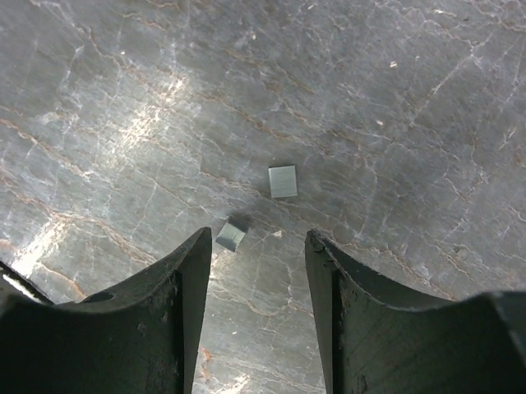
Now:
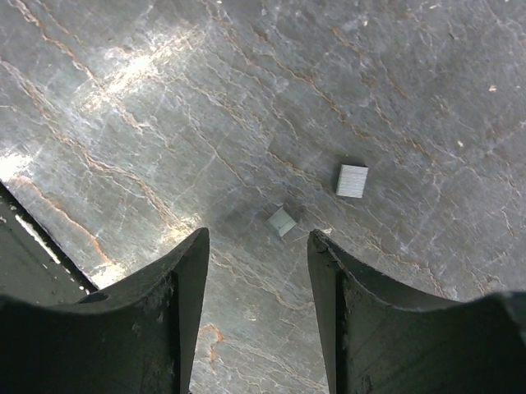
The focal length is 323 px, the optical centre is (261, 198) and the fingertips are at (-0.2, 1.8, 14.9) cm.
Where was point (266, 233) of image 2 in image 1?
[221, 248]
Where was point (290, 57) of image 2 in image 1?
[196, 84]
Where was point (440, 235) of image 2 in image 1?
[390, 215]
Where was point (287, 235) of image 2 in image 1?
[241, 246]
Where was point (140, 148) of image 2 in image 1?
[90, 193]
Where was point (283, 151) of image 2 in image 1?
[215, 168]
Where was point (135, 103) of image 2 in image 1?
[77, 156]
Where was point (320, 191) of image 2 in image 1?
[259, 197]
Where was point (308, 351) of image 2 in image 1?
[296, 356]
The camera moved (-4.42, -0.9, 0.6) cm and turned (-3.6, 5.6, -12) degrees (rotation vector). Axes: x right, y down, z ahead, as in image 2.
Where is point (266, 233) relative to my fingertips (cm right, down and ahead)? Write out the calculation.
Match in image 1: (221, 248)
Lens distortion: small
Corrected for the turn = (221, 248) rotated by (3.6, -5.6, 12) degrees = (181, 215)
Shift in x = 181 - 266 = -85 px
Pixels from centre = 181 - 261 = -80 px
Depth = (focal length * move right - pixels from centre * move ahead) / shift = (323 * (-4.42) - (-80) * 0.6) / (-85) = (-1427.66 - (-48)) / (-85) = -1379.66 / (-85) = 16.2 cm
Right of the camera = (x - centre x) * depth / focal length = (266 - 261) * 16.2 / 323 = 0.3 cm
Down from the camera = (y - centre y) * depth / focal length = (233 - 198) * 16.2 / 323 = 1.8 cm
Offset = (right, down, depth) - fingertips = (0.3, 1.8, 16.2) - (-0.2, 1.8, 14.9) = (0.5, 0.0, 1.3) cm
Between the fingers? maybe
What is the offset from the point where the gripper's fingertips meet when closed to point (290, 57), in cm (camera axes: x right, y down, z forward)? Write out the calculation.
Match in image 1: (196, 84)
Lens distortion: small
Corrected for the turn = (196, 84) rotated by (3.6, -5.6, 12) degrees = (189, 43)
Shift in x = 189 - 290 = -101 px
Pixels from centre = 189 - 261 = -72 px
Depth = (focal length * move right - pixels from centre * move ahead) / shift = (323 * (-4.42) - (-72) * 0.6) / (-101) = (-1427.66 - (-43.2)) / (-101) = -1384.46 / (-101) = 13.7 cm
Right of the camera = (x - centre x) * depth / focal length = (290 - 261) * 13.7 / 323 = 1.2 cm
Down from the camera = (y - centre y) * depth / focal length = (57 - 198) * 13.7 / 323 = -6.0 cm
Offset = (right, down, depth) - fingertips = (1.2, -6.0, 13.7) - (-0.2, 1.8, 14.9) = (1.4, -7.8, -1.2) cm
Between the fingers? no
